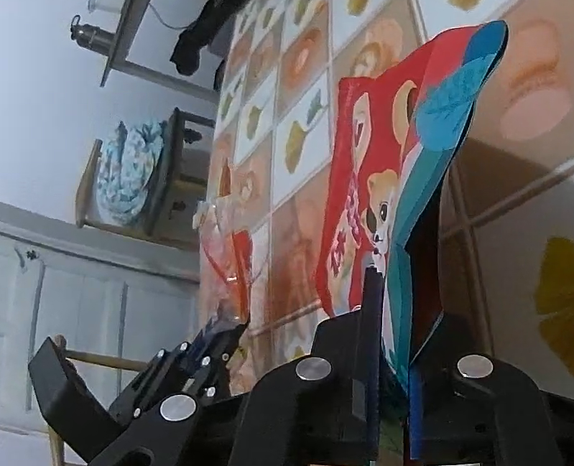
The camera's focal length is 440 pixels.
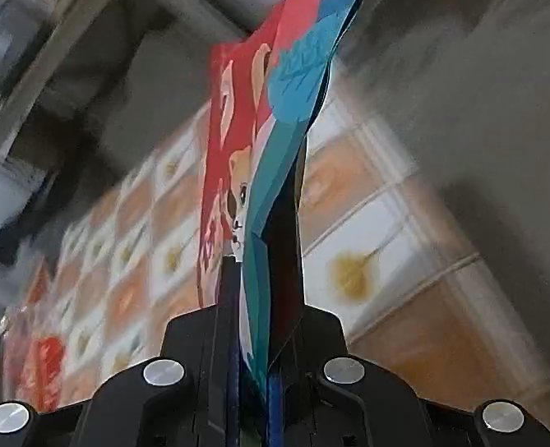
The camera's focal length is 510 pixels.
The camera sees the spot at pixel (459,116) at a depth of 1014 mm.
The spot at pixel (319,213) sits 384 mm from the camera.
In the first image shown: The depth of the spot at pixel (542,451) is 56 mm.
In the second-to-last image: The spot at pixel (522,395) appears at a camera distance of 69 mm.
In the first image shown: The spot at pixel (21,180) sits 1654 mm from the camera.
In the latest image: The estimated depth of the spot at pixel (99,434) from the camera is 69 mm.
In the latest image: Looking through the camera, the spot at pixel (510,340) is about 247 mm away.
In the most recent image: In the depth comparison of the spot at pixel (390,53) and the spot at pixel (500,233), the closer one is the spot at pixel (500,233).
